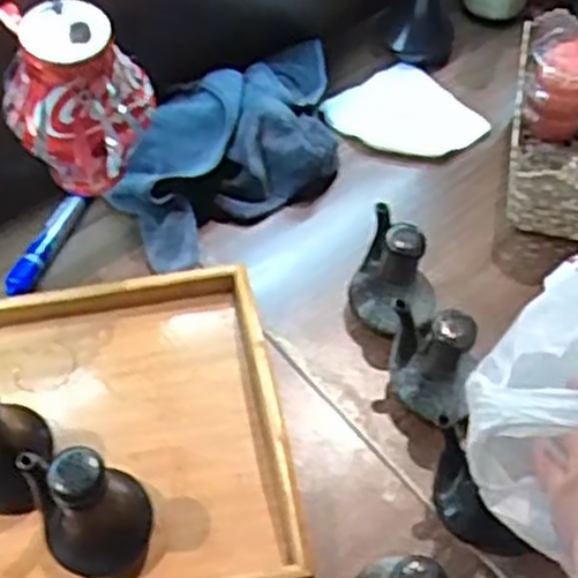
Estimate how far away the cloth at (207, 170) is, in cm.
76.7
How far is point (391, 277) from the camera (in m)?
0.65
